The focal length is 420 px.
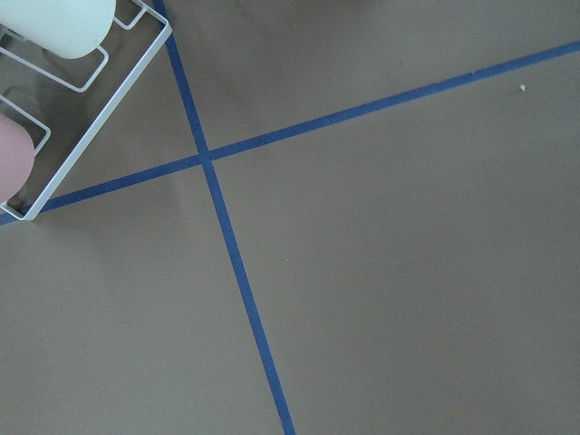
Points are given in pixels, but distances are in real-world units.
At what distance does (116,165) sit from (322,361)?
0.265m

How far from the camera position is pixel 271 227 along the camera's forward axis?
0.395m

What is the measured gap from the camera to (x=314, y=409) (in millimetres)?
387

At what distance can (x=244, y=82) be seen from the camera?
401 millimetres

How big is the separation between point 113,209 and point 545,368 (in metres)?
0.429

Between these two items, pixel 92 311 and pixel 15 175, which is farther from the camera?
pixel 92 311

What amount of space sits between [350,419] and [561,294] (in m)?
0.230

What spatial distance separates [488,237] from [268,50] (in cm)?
27.4

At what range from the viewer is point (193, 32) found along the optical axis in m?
0.403

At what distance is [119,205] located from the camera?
1.289 feet

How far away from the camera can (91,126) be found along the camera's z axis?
382 mm

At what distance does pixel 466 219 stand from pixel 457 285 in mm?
62

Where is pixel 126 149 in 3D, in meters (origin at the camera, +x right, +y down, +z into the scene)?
(-0.154, -0.067, 0.396)

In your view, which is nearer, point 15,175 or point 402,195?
point 15,175

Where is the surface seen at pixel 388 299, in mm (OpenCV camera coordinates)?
(91, 74, 393)

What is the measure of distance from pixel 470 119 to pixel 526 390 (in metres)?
0.259

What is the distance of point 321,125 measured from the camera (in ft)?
1.313

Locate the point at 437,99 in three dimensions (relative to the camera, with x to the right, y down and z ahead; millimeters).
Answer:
(140, -116, 403)

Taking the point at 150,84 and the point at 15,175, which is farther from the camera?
the point at 150,84

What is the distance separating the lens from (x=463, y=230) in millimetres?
397

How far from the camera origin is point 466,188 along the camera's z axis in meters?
0.399
